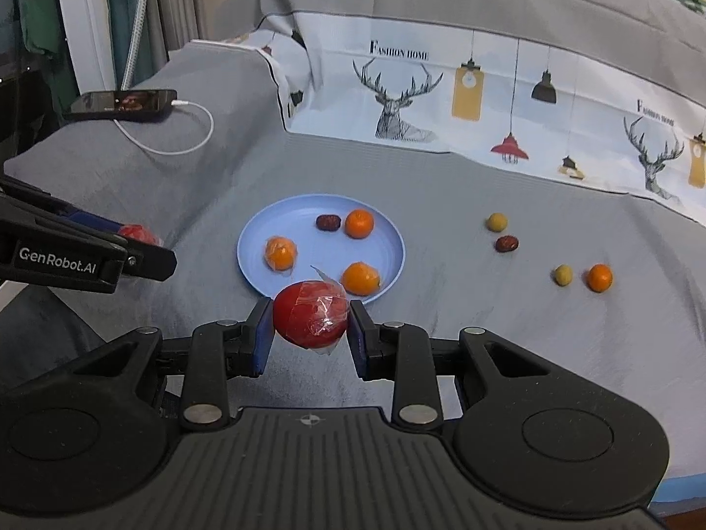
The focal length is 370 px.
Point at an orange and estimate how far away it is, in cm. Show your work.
Position in the image: (359, 223)
Opposite edges: (344, 224), (374, 224)
Apparent size = 374 - 344 = 30 px
Actual size: about 3.8 cm
Distance from the camera = focal length * actual size / apparent size = 370 * 3.8 / 30 = 46.9 cm
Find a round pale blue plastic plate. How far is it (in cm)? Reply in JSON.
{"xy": [291, 217], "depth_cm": 49.6}
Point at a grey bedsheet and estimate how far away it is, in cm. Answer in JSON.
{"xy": [604, 334], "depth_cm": 32.3}
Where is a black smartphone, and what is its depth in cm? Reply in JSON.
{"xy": [101, 104], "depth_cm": 42.6}
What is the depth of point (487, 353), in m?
0.077
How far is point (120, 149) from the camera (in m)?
0.387
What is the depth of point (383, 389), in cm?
31.1
